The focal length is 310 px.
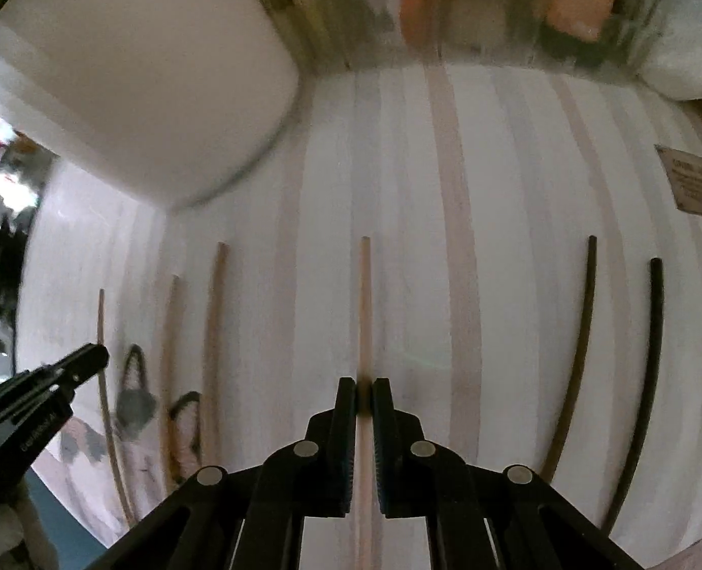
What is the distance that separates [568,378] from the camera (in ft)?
0.398

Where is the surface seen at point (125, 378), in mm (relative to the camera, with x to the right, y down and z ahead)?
(-183, 70, 194)

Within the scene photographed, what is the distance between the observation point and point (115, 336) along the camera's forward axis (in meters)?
0.205

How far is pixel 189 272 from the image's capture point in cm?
19.2

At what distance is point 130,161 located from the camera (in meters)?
0.134

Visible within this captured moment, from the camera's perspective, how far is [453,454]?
0.070 metres

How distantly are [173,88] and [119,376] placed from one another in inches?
8.51

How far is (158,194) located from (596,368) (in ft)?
0.920

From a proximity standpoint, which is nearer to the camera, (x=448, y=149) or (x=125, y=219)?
(x=448, y=149)

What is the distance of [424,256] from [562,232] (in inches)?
3.09

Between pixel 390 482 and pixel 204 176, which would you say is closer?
pixel 390 482

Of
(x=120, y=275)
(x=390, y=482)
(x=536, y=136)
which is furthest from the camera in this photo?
(x=120, y=275)

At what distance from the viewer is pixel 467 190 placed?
6.12 inches

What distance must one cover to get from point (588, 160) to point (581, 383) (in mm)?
134

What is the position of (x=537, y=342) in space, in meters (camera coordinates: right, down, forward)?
(0.090, 0.027, 0.130)

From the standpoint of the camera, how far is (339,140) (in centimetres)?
18.3

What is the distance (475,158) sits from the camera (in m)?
0.158

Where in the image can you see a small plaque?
(695, 185)
